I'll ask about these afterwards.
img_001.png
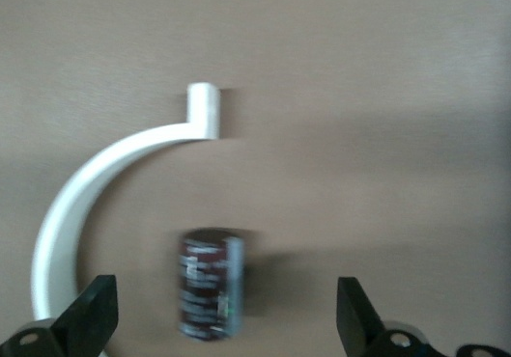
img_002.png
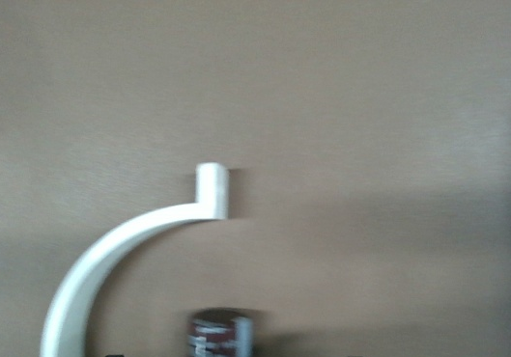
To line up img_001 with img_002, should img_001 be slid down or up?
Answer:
down
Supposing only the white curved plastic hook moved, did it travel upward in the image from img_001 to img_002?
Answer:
no
